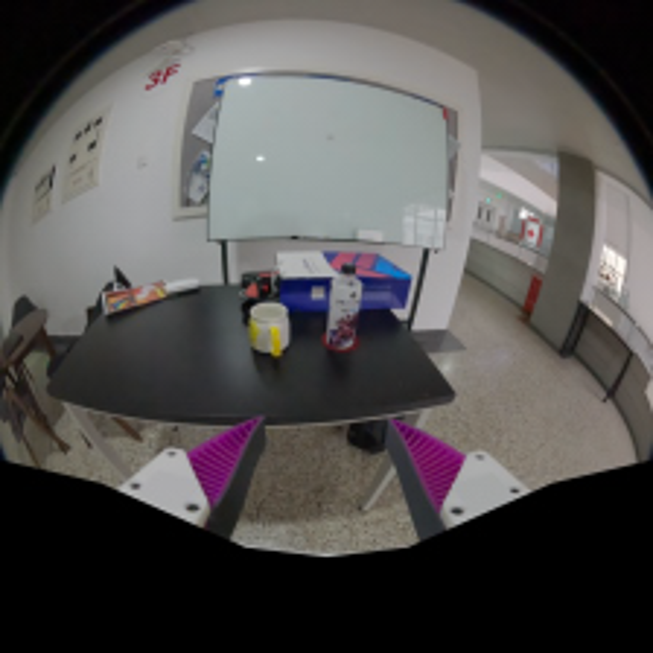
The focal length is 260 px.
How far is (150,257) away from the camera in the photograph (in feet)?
4.582

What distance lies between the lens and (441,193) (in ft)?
3.722

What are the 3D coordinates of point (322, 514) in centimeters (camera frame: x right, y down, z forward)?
(-2.0, 81.0, 87.0)

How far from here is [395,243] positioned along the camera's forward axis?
1206mm

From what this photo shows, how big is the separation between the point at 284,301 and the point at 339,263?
282 millimetres

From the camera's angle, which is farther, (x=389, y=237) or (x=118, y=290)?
(x=389, y=237)

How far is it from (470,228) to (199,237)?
1990 mm

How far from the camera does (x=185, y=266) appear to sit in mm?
1492

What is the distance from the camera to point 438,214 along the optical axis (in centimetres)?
118.0

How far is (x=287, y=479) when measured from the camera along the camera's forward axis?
1.015 m

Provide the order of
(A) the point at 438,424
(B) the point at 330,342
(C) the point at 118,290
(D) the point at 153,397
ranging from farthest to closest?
(A) the point at 438,424 > (C) the point at 118,290 > (B) the point at 330,342 > (D) the point at 153,397

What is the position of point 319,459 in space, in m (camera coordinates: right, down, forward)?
(-0.038, 0.657, 1.135)

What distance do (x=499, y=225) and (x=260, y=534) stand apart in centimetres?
532.2

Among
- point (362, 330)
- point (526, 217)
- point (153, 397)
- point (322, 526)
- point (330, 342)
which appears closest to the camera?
point (153, 397)

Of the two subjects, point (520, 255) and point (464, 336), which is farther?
point (520, 255)

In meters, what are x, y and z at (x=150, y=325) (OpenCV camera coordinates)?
(-0.500, -0.002, 0.594)

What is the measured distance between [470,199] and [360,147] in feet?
3.704

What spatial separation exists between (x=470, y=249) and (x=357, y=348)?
509.8 cm

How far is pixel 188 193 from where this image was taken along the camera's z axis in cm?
124.2

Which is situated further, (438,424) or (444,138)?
(438,424)

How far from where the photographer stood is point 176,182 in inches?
46.34

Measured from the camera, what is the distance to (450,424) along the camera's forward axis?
1.346 m

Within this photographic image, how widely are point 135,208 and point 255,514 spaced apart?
6.253ft
